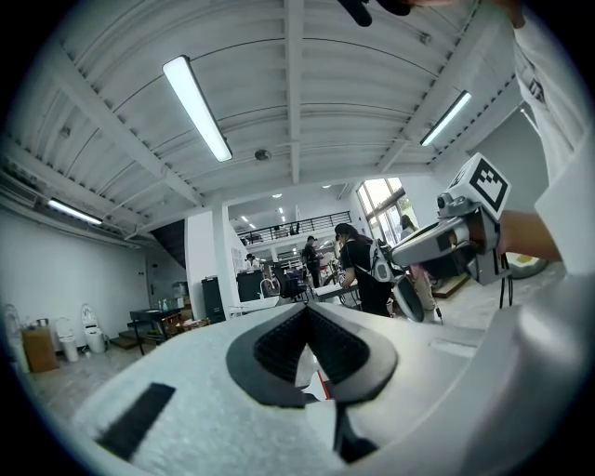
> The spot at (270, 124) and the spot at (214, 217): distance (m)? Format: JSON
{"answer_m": 1.87}
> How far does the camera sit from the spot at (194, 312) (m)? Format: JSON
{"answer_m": 2.16}
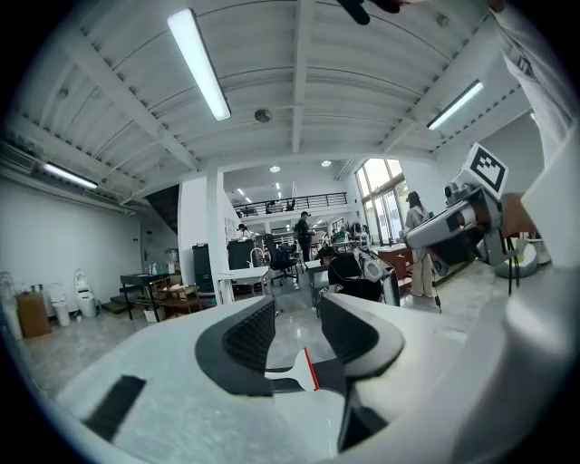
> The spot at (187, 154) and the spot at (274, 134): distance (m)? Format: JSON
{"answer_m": 1.58}
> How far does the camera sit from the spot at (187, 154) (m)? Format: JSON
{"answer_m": 1.88}
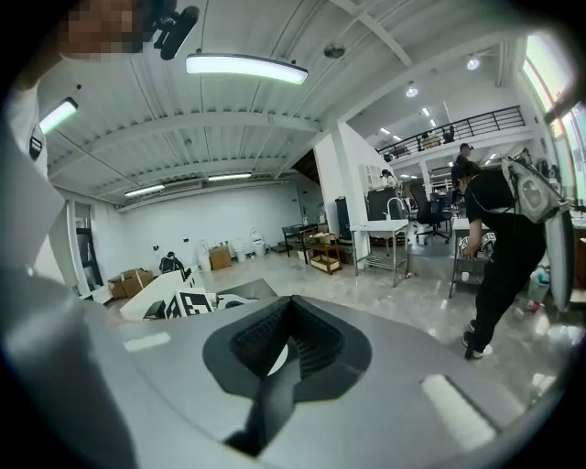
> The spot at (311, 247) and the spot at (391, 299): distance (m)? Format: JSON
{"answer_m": 1.81}
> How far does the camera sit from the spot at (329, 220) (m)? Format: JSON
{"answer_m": 3.16}
